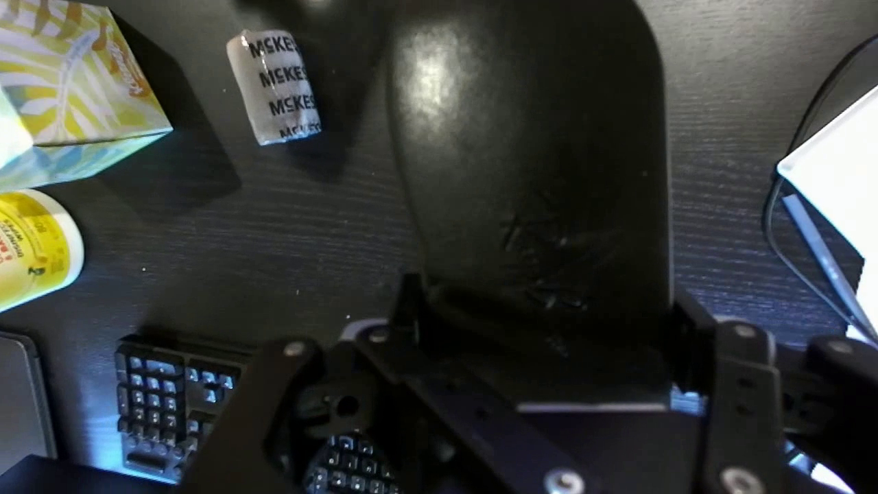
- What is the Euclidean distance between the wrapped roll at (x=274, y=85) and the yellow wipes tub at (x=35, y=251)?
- About 29.0 centimeters.
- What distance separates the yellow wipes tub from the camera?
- About 45.6 centimeters.
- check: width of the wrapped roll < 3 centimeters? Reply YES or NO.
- NO
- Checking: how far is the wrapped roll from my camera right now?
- Estimated at 36.5 centimeters.
